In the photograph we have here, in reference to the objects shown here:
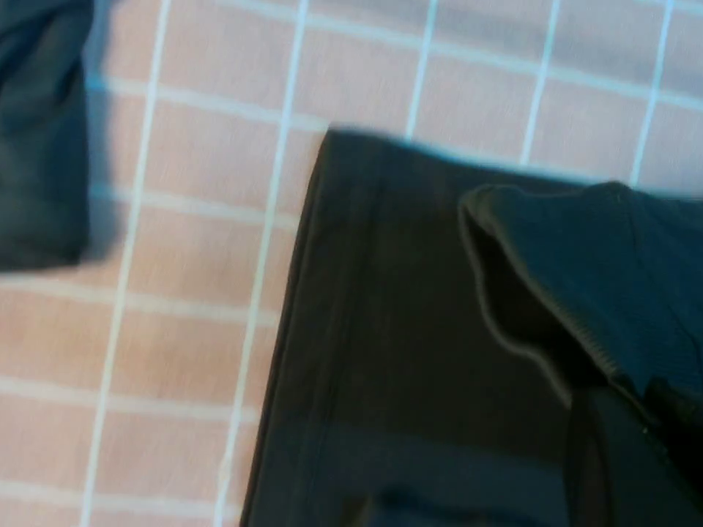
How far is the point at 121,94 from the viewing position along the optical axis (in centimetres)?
23.7

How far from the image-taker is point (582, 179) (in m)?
0.259

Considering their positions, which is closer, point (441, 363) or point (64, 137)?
point (64, 137)

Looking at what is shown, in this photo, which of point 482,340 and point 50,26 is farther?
point 482,340

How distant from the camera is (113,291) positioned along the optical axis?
0.241 metres

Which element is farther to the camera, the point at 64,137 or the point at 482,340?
the point at 482,340

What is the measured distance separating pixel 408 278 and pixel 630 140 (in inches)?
4.13

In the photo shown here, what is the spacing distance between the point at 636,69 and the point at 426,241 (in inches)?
4.26

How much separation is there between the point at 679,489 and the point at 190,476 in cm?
20.0

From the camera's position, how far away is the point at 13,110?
0.222 meters

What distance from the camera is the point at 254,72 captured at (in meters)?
0.242

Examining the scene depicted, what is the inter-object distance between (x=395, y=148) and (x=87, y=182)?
11.0cm

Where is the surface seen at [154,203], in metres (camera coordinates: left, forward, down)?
(0.070, 0.240, -0.021)

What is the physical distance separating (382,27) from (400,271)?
0.091 m

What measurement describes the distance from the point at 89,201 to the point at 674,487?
21.0 centimetres

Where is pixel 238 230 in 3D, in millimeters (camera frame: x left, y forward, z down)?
(41, 245, -12)

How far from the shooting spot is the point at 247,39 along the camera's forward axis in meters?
0.241

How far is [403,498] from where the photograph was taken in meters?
0.258

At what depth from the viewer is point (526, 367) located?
261 mm

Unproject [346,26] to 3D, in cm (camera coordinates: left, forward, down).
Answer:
(0.2, 24.5, -8.7)

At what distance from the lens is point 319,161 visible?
0.245m
